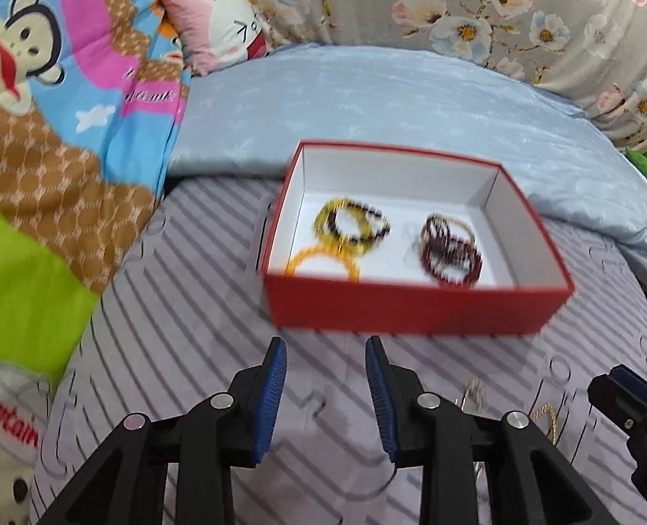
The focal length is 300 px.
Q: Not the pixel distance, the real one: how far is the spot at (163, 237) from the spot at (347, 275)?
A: roughly 7.7 inches
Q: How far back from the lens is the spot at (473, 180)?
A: roughly 12.1 inches
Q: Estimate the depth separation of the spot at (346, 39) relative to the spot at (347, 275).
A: roughly 22.7 inches
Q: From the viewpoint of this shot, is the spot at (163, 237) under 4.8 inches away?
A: no
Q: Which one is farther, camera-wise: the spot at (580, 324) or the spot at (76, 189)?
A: the spot at (76, 189)
